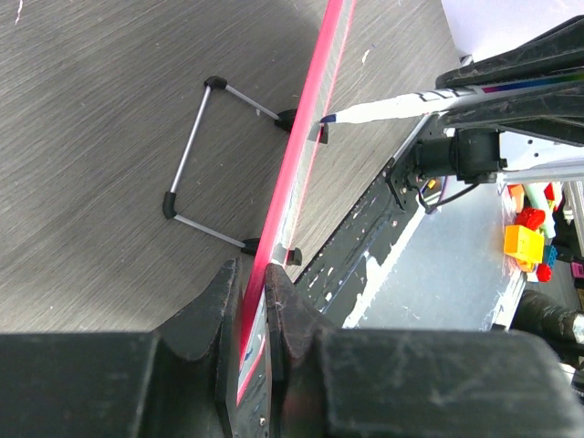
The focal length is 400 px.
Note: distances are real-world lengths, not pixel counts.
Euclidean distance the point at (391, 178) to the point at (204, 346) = 591 millimeters
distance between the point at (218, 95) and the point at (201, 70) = 30 millimeters
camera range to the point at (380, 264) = 614 millimeters
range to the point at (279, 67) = 474 millimeters
